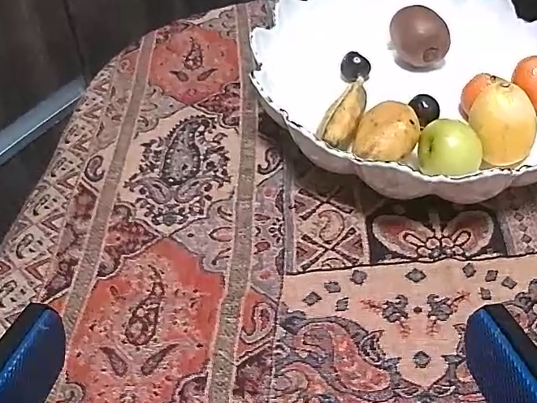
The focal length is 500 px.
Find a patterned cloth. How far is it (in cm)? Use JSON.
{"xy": [188, 314], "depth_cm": 29.4}
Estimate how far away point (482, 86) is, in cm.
38.1
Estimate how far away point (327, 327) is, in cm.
28.7
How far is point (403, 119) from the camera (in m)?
0.339
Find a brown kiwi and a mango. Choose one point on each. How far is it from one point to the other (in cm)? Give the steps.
Brown kiwi: pixel (420, 34), depth ≈ 42.9 cm
Mango: pixel (385, 132), depth ≈ 33.3 cm
Offset in the image plane ≈ 11.4 cm
Depth offset = 42.9 - 33.3 = 9.6 cm
Total distance = √(offset in the image plane² + depth offset²) = √(11.4² + 9.6²) = 14.9 cm
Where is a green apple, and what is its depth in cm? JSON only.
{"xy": [450, 148], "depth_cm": 32.7}
